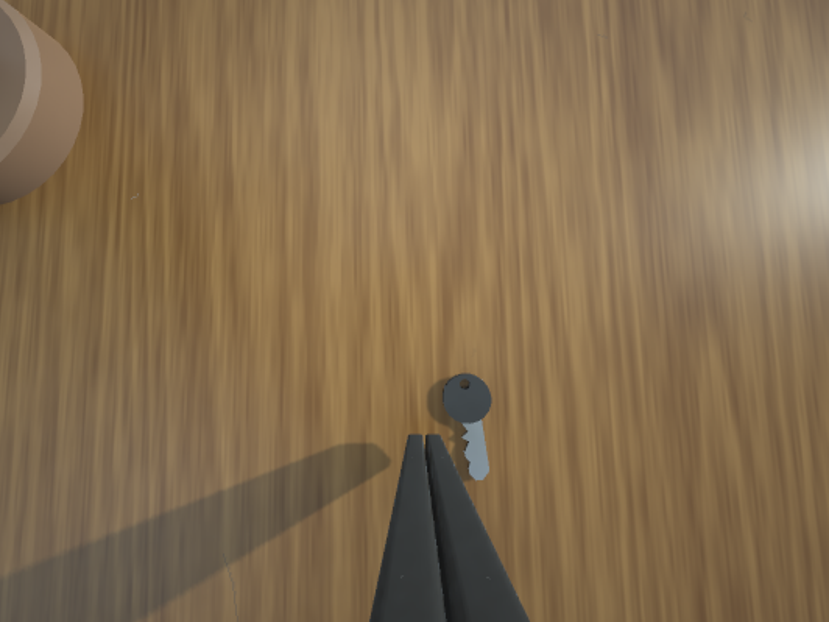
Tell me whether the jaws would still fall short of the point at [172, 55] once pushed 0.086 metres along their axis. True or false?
false
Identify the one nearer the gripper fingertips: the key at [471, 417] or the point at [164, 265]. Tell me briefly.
The key at [471, 417].
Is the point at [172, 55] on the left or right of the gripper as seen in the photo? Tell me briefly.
The point at [172, 55]? left.
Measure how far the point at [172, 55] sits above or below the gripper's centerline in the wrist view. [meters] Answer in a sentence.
Shift 0.151 metres up to line up.
